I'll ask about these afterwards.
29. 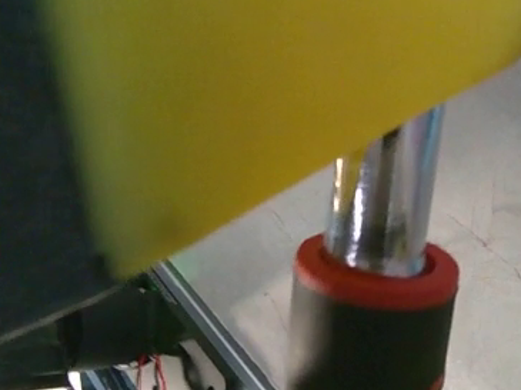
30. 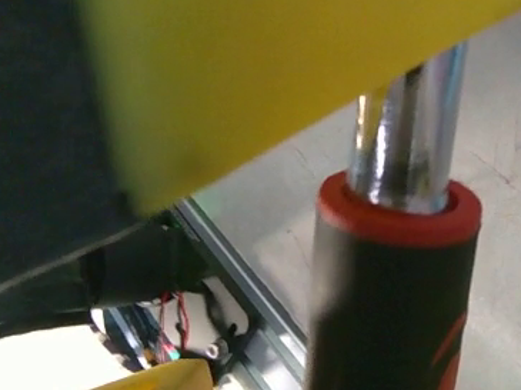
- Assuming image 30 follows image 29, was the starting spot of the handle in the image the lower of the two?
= yes
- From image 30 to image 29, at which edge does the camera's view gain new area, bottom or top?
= top
